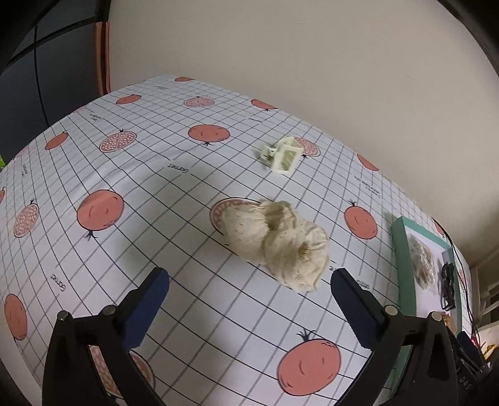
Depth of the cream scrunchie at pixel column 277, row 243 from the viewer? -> ~15.8 cm
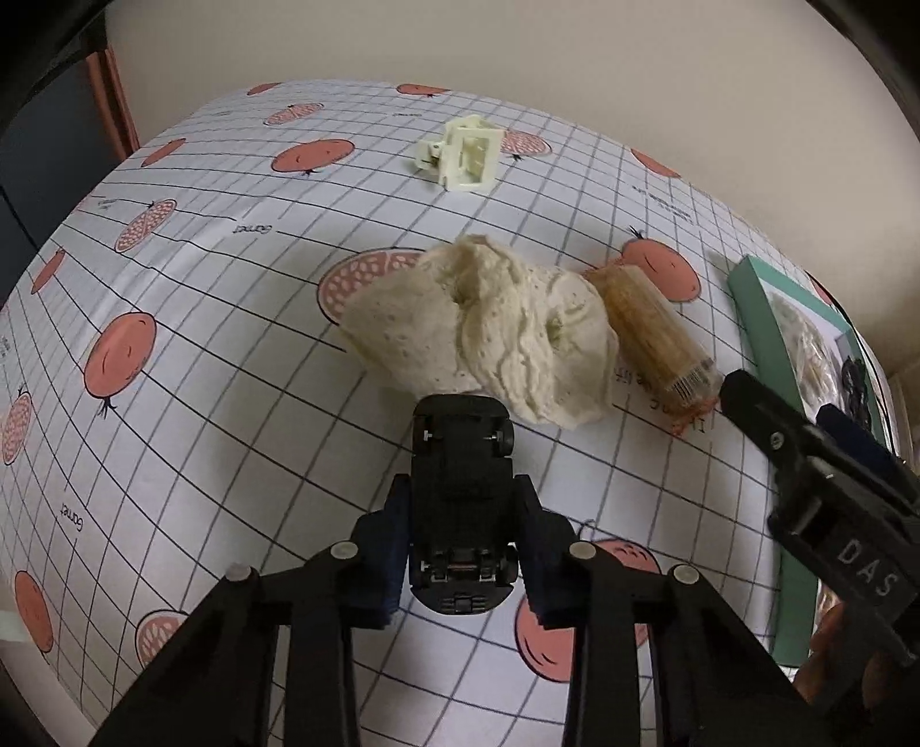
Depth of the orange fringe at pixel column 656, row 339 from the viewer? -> ~14.4 cm
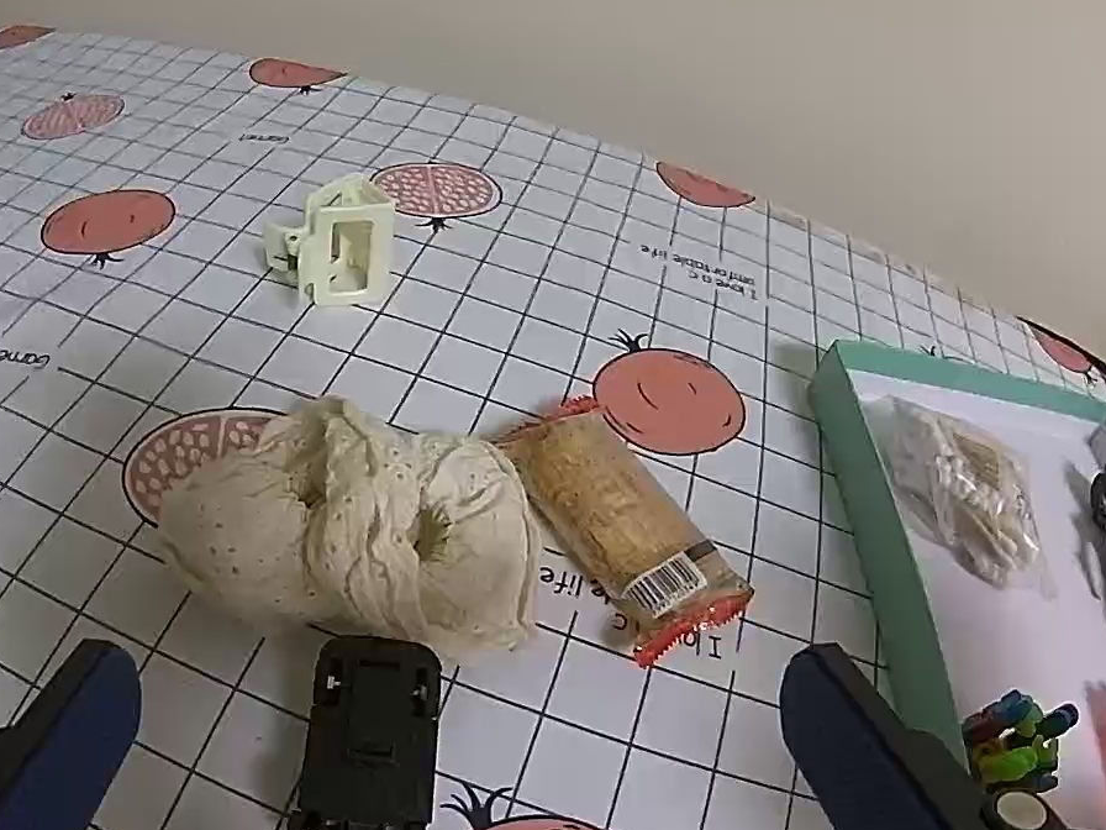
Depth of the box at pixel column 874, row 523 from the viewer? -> ~26.0 cm
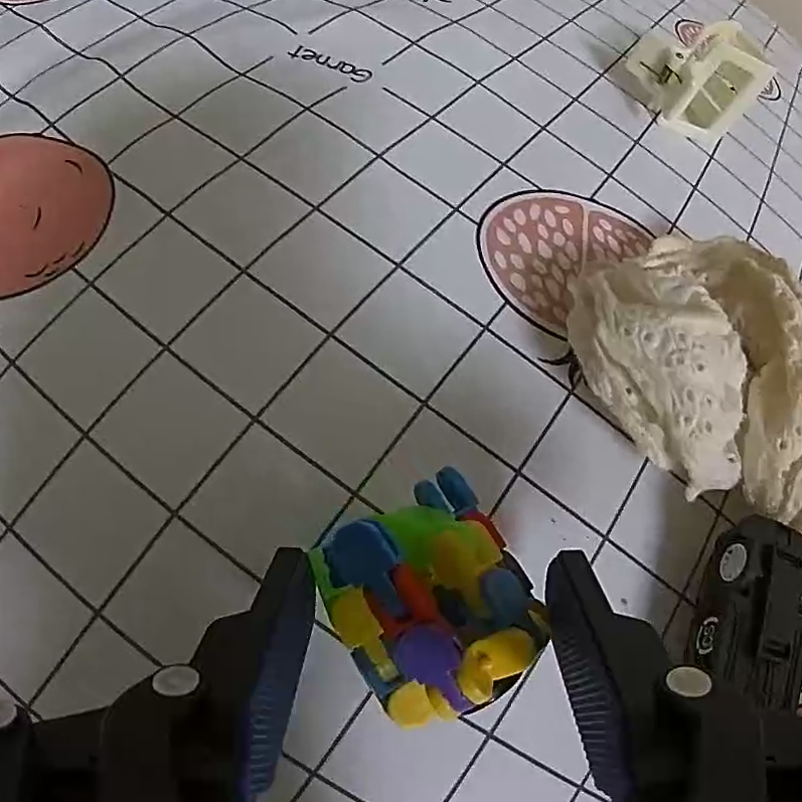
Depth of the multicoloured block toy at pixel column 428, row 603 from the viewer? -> ~10.2 cm
